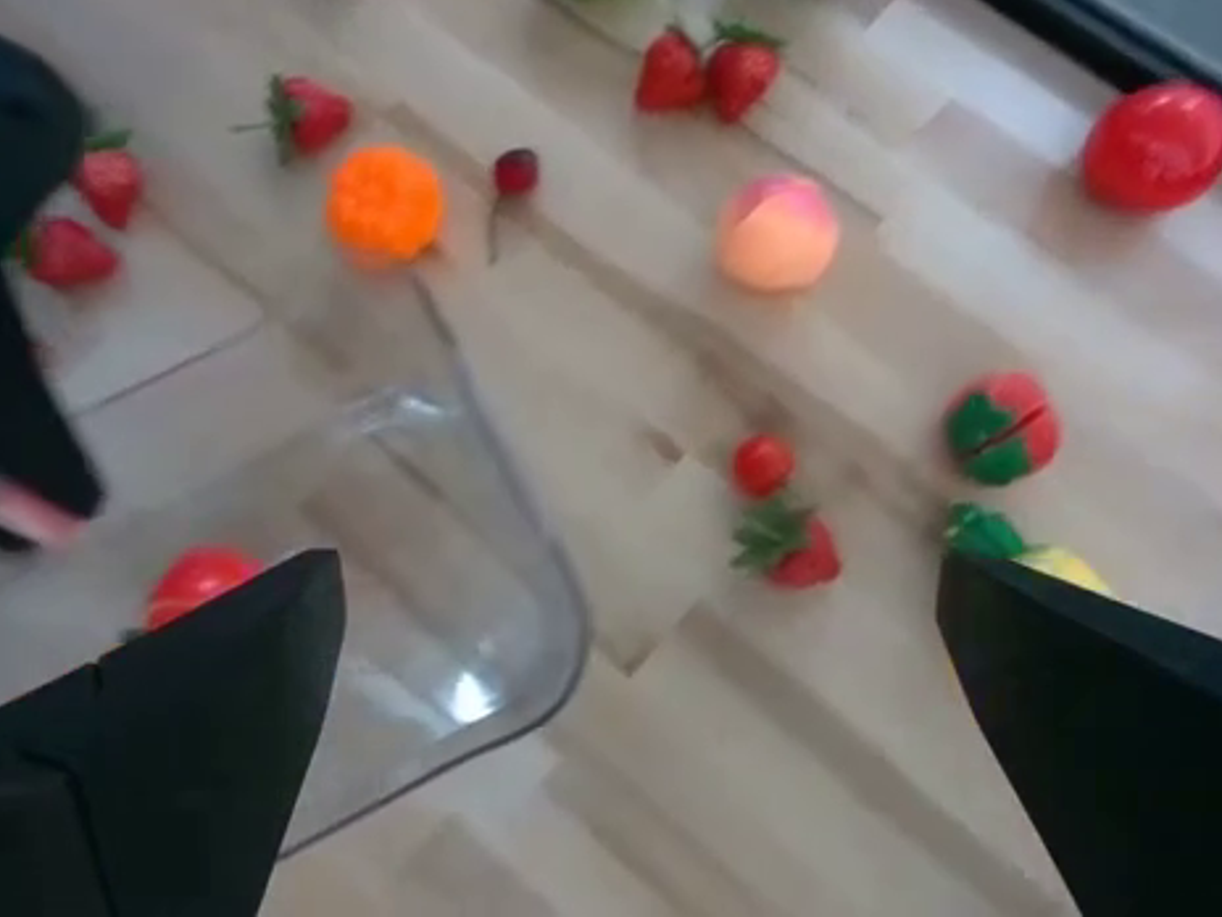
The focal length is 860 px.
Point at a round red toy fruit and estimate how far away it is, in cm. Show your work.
Pixel: (1160, 140)
Endpoints: (1158, 85), (1158, 209)
Size in the image = 209 − 85 = 124 px
Physical size ≈ 5.3 cm
Depth = focal length × physical size / size in the image = 860 × 5.3 / 124 = 36.8 cm
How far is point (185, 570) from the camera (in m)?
0.32
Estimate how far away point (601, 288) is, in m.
0.40
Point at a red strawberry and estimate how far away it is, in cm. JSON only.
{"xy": [675, 77], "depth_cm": 39.5}
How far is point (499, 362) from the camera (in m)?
0.39
